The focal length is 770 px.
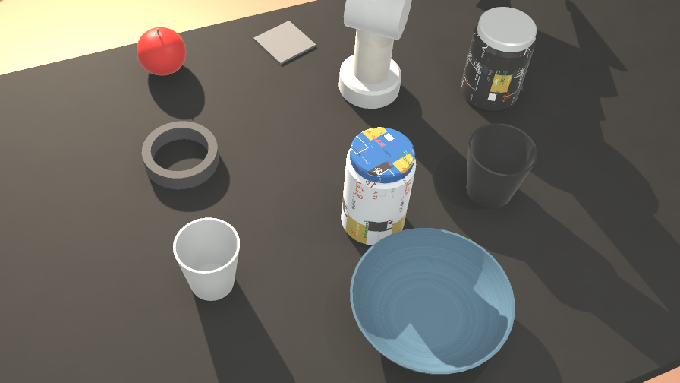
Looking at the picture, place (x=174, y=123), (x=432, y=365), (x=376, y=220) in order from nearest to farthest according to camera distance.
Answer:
1. (x=432, y=365)
2. (x=376, y=220)
3. (x=174, y=123)

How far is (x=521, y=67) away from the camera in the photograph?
1.067m

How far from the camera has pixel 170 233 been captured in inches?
38.40

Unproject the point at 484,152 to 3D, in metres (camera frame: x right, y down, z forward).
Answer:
(0.193, -0.052, 1.031)

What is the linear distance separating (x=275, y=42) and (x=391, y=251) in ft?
1.404

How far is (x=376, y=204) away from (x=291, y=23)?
17.34 inches

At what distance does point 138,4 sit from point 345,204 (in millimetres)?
1817

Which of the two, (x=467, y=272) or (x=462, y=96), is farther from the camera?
(x=462, y=96)

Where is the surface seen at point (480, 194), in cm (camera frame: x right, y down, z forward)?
(18.3, 0.3, 100.6)

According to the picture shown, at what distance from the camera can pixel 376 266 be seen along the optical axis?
3.049 feet

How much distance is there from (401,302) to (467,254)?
10.0 cm

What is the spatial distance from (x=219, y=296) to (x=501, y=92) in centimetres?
49.1

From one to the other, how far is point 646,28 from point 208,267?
0.820m

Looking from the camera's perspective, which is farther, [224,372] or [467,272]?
[467,272]

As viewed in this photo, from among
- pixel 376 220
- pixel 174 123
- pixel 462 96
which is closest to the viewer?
pixel 376 220

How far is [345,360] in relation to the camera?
0.884 meters

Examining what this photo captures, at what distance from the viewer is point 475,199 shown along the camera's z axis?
102.4 cm

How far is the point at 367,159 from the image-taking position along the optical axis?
2.892 ft

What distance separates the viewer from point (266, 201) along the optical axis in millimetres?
1013

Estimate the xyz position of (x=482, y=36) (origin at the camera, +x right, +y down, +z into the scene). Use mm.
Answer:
(193, -211, 1048)

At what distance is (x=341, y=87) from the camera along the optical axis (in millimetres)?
1123

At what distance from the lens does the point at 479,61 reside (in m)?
1.071
